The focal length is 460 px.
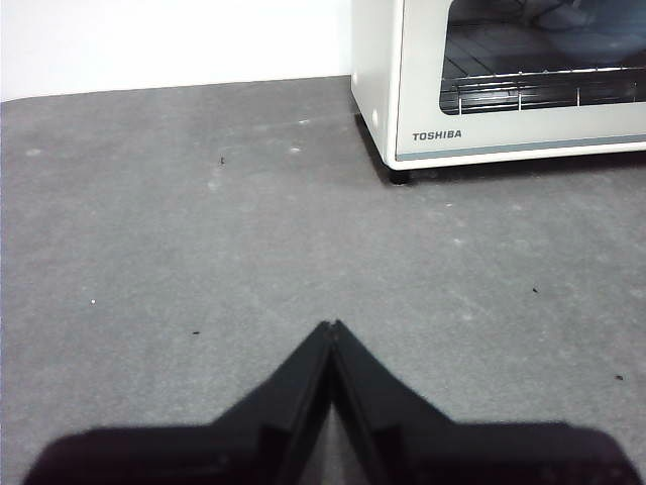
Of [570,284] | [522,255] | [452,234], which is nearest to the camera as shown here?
[570,284]

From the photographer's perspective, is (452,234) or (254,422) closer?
(254,422)

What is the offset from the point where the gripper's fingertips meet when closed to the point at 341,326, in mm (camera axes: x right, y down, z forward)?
(3, -3, -1)

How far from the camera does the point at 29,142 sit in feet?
1.708

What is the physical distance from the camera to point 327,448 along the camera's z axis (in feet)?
0.711

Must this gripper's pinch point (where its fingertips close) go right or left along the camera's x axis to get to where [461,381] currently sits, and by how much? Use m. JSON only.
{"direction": "right", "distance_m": 0.070}

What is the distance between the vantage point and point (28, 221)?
384 mm

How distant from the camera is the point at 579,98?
377 mm

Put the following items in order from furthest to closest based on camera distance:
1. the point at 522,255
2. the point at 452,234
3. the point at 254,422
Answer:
the point at 452,234 → the point at 522,255 → the point at 254,422

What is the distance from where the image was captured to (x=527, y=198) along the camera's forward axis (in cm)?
39.2

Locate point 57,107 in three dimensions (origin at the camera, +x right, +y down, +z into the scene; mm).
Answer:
(-364, -180, 612)

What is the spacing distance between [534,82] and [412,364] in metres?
0.254

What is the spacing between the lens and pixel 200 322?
11.21 inches

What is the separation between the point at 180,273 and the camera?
1.064ft

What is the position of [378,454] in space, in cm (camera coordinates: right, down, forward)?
(0.7, 3.1, 6.7)

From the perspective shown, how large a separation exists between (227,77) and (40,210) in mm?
369

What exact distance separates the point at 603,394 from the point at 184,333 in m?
0.232

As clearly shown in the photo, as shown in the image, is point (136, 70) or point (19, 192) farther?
point (136, 70)

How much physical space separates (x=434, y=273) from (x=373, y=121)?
7.02 inches

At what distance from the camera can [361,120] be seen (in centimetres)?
54.7

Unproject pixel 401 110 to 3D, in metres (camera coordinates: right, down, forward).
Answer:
(0.056, -0.105, 0.362)

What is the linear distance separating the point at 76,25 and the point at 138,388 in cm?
57.2

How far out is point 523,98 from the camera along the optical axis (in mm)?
371

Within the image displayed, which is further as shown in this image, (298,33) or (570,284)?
(298,33)

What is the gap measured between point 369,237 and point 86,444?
0.306m

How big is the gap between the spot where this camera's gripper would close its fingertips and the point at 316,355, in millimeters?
27

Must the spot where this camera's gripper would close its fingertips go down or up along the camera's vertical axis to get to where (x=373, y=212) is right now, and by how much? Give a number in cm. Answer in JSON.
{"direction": "up", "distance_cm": 5.2}
